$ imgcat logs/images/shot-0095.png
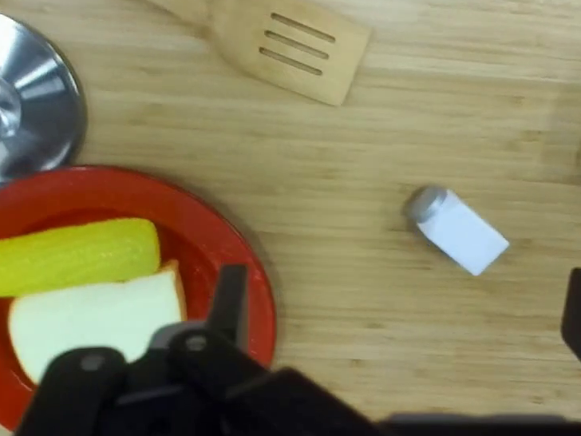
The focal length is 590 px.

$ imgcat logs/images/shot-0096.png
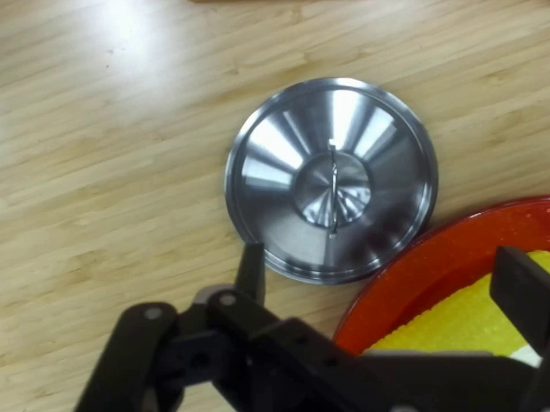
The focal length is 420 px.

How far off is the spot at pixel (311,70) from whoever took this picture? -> approx. 23 cm
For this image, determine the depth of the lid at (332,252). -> approx. 26 cm
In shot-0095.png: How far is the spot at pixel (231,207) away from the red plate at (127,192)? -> approx. 8 cm
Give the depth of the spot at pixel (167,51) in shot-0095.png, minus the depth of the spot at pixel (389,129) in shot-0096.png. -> 17 cm
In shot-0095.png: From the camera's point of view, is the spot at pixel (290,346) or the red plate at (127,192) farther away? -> the spot at pixel (290,346)
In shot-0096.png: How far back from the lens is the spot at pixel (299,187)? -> approx. 25 cm
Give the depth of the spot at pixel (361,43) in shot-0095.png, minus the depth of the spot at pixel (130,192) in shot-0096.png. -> 15 cm
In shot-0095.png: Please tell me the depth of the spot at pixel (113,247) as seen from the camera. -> approx. 42 cm
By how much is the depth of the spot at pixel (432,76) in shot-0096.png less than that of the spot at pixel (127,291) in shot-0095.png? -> 22 cm
